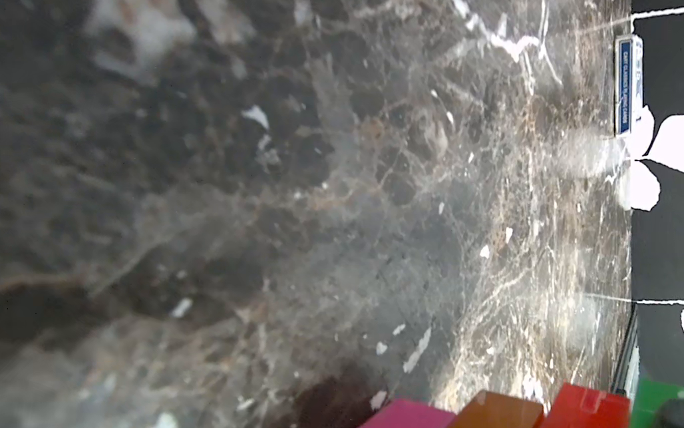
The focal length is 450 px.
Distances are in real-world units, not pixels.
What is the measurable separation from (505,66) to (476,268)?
8.6cm

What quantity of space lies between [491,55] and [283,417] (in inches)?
5.96

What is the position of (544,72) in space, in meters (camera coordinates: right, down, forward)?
(0.112, -0.074, 0.239)

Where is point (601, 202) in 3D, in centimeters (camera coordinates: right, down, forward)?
(24.3, -1.1, 38.5)

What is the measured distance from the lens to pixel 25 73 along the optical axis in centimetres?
6.6

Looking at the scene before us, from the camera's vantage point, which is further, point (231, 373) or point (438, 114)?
point (438, 114)

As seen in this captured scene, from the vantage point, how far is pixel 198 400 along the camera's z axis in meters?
0.08

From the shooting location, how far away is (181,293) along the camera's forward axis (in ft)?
0.26

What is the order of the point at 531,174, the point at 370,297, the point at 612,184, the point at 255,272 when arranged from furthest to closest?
the point at 612,184 → the point at 531,174 → the point at 370,297 → the point at 255,272

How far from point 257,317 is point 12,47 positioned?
0.168 feet

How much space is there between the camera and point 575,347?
0.31m

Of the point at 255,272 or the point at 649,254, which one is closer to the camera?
the point at 255,272

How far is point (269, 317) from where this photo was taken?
0.09m

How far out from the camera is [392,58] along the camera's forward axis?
0.13 metres

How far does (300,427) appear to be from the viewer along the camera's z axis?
9.8cm

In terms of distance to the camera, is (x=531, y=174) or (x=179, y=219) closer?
(x=179, y=219)

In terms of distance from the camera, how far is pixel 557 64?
0.26 metres

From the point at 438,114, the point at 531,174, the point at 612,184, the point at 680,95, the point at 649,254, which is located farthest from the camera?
the point at 649,254

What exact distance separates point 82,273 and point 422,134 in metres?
0.10

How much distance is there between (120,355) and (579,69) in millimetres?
329

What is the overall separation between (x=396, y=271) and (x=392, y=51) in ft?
0.19

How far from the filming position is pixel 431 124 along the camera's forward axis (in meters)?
0.14

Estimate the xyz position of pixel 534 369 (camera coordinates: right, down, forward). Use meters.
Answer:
(0.106, 0.080, 0.226)
